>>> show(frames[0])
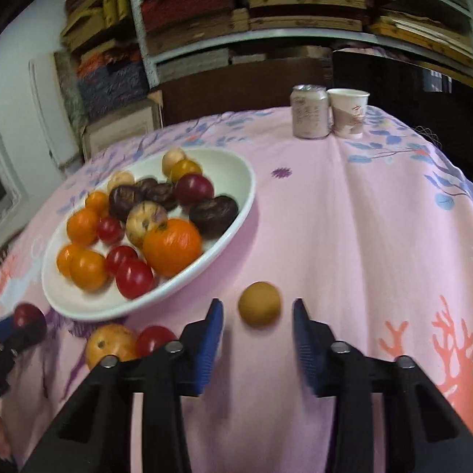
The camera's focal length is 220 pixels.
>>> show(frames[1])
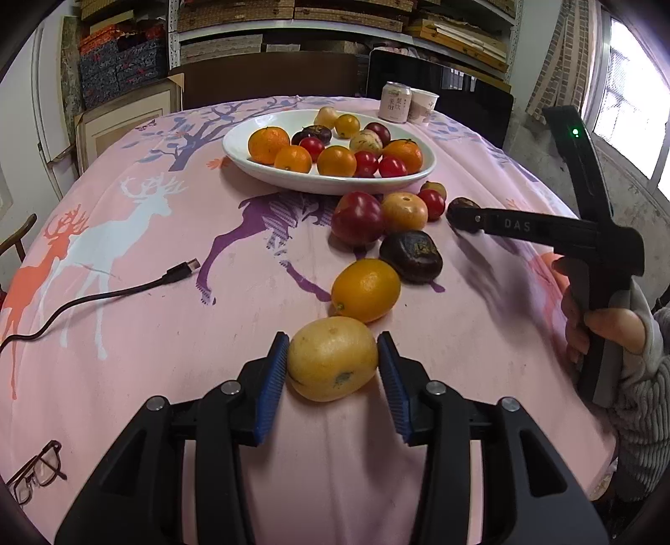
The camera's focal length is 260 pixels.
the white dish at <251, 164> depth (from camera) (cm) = 20.4
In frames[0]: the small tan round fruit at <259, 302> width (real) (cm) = 2.8
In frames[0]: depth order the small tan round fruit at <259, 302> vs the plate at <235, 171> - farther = plate
